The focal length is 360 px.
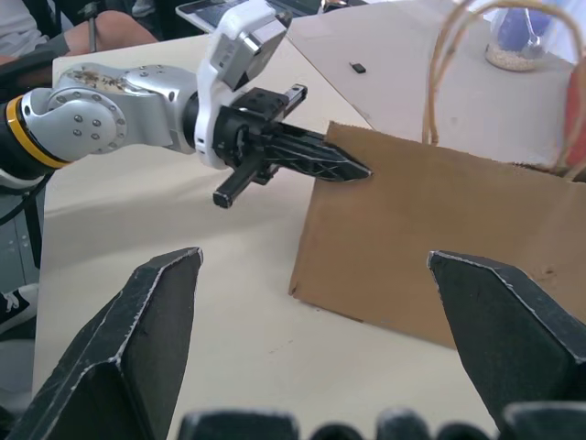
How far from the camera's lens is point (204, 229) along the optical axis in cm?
34.7

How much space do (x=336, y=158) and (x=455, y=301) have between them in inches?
6.10

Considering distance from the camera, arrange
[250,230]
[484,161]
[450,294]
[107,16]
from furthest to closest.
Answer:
1. [107,16]
2. [250,230]
3. [484,161]
4. [450,294]

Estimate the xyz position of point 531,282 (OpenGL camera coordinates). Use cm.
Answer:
(4.9, -1.2, -7.2)

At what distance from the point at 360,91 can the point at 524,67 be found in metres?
0.268

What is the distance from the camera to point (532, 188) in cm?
20.8

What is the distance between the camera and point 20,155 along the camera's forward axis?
268 millimetres

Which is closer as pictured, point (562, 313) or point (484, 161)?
point (562, 313)

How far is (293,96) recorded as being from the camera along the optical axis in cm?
29.5

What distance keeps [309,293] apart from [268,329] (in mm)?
43

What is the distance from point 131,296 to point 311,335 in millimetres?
231

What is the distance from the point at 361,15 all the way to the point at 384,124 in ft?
1.239

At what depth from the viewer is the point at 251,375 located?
0.262 m

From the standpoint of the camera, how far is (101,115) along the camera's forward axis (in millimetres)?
258

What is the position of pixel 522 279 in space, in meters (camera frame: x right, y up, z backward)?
(0.047, -0.011, -0.073)

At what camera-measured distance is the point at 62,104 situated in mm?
255

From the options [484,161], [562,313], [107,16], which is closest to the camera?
[562,313]

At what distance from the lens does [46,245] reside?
0.334 metres

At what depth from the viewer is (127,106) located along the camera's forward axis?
263 mm

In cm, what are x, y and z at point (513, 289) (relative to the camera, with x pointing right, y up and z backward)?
(4.4, -1.3, -7.1)

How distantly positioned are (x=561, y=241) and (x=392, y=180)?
0.108 m

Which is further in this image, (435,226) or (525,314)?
(435,226)

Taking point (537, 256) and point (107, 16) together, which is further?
point (107, 16)
